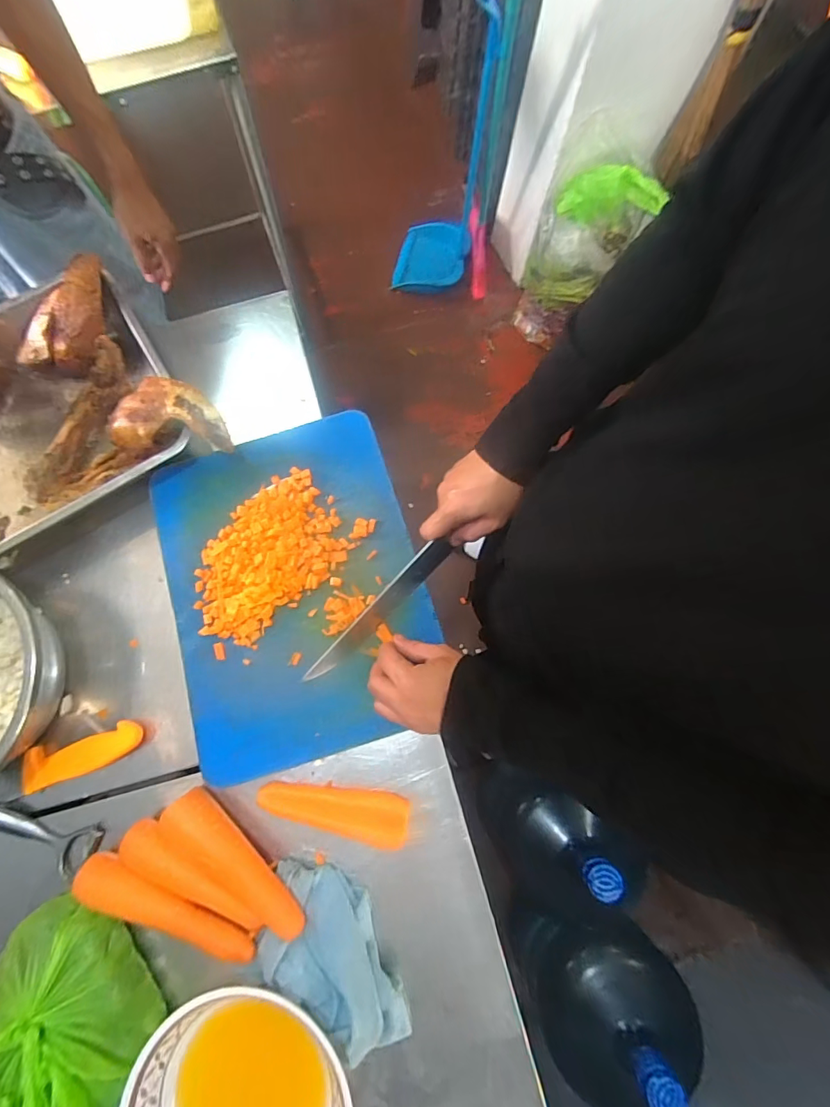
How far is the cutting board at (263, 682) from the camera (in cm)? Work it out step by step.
Opposite edges: (258, 438), (318, 761)
True size ≈ 39.4 cm
Apparent size = √((318 − 258)² + (761 − 438)²) = 329 px
Focal length ≈ 460 px
Distance = focal length × true size / apparent size = 460 × 39.4 / 329 = 55.1 cm
